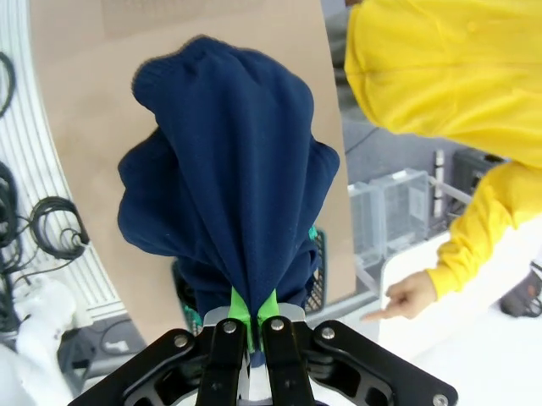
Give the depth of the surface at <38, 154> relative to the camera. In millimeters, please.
599

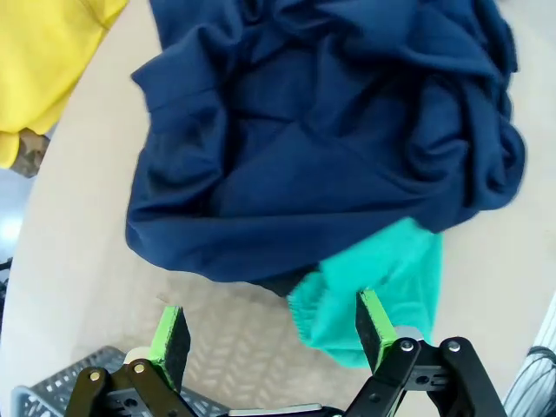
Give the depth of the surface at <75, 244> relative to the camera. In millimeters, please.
266

